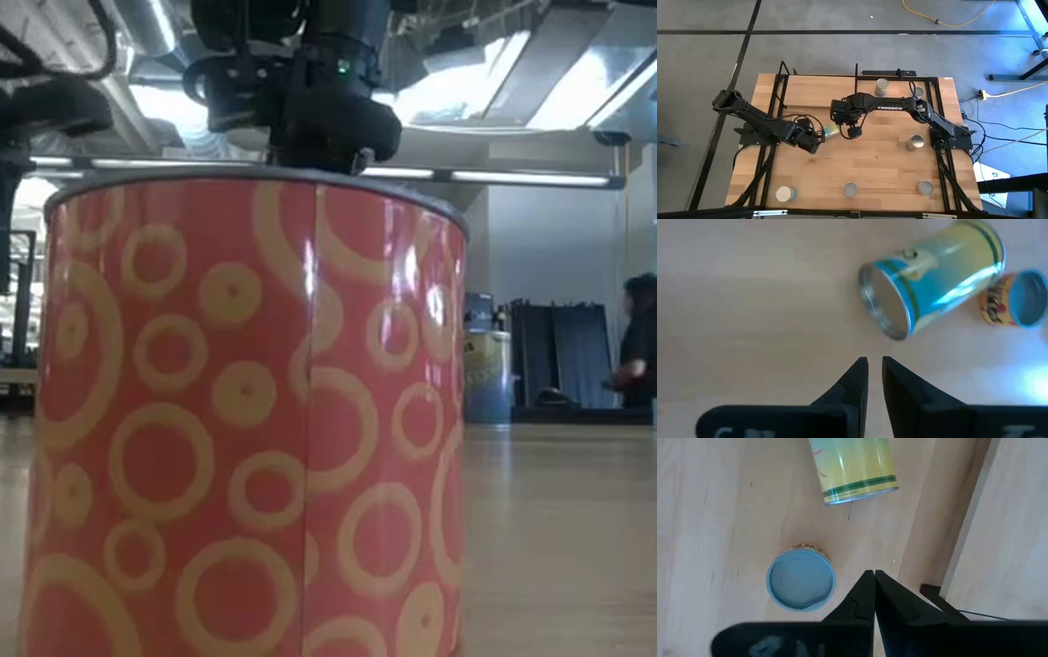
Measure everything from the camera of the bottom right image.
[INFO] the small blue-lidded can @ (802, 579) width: 6 cm
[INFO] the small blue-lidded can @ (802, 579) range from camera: 19 cm
